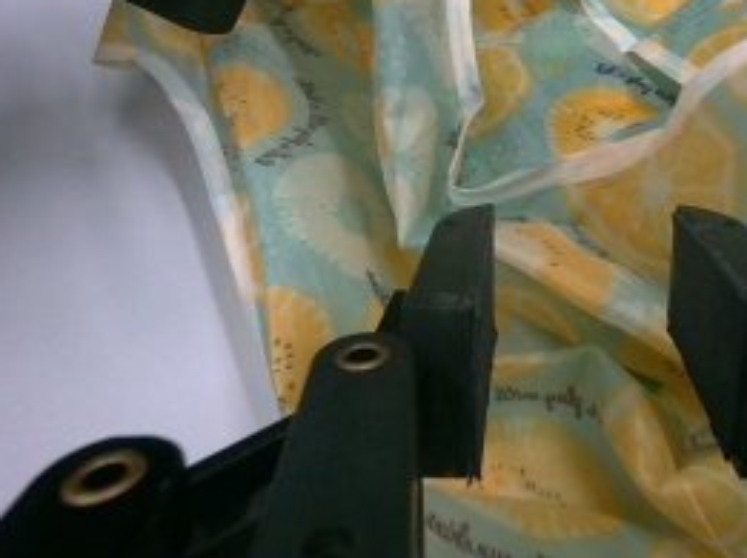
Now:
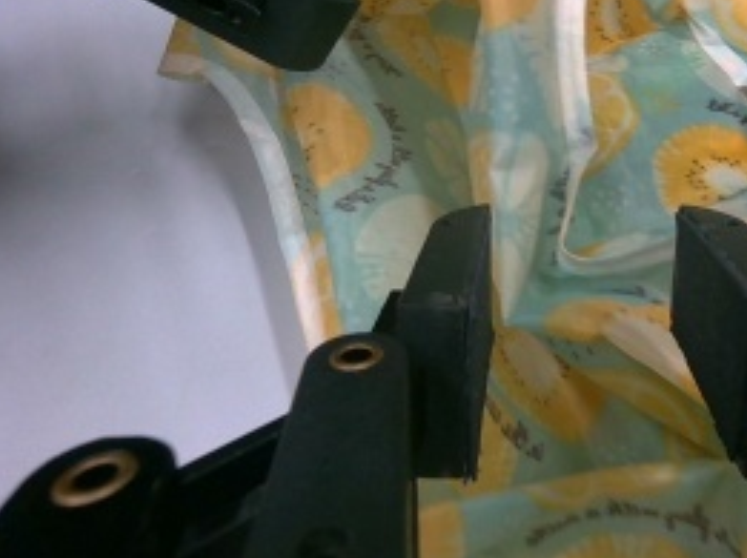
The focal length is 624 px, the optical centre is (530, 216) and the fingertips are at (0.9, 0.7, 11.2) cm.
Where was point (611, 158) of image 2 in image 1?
[507, 117]
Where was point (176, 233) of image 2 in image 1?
[116, 208]
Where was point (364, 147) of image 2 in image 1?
[283, 114]
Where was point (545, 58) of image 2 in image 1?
[430, 25]
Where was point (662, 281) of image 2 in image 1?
[541, 209]
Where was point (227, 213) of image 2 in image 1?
[165, 186]
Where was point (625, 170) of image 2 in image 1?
[520, 126]
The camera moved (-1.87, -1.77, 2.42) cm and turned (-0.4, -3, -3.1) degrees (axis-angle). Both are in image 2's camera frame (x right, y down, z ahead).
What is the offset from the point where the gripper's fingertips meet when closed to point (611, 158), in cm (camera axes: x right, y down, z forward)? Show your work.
Match in image 1: (507, 117)
Lens distortion: small
Without the rotation = (507, 117) rotated by (0.4, 3, 3.1) degrees = (545, 112)
Shift in x = 545 - 611 = -66 px
Pixels from centre = 545 - 530 = 15 px
Depth = (focal length * move right - pixels from centre * move ahead) / shift = (624 * (-1.87) - 15 * 2.42) / (-66) = (-1166.88 - 36.3) / (-66) = -1203.18 / (-66) = 18.2 cm
Right of the camera = (x - centre x) * depth / focal length = (611 - 530) * 18.2 / 624 = 2.4 cm
Down from the camera = (y - centre y) * depth / focal length = (158 - 216) * 18.2 / 624 = -1.7 cm
Offset = (right, down, depth) - fingertips = (2.4, -1.7, 18.2) - (0.9, 0.7, 11.2) = (1.5, -2.4, 7.0) cm
Would the fingertips close on that exact spot? no
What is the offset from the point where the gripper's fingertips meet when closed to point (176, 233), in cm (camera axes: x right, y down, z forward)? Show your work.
Match in image 1: (116, 208)
Lens distortion: small
Without the rotation = (116, 208) rotated by (0.4, 3, 3.1) degrees = (163, 183)
Shift in y = 183 - 233 = -50 px
Pixels from centre = 183 - 216 = -33 px
Depth = (focal length * move down - pixels from centre * move ahead) / shift = (624 * (-1.77) - (-33) * 2.42) / (-50) = (-1104.48 - (-79.86)) / (-50) = -1024.62 / (-50) = 20.5 cm
Right of the camera = (x - centre x) * depth / focal length = (176 - 530) * 20.5 / 624 = -11.6 cm
Down from the camera = (y - centre y) * depth / focal length = (233 - 216) * 20.5 / 624 = 0.6 cm
Offset = (right, down, depth) - fingertips = (-11.6, 0.6, 20.5) - (0.9, 0.7, 11.2) = (-12.5, -0.1, 9.3) cm
Would the fingertips close on that exact spot? no
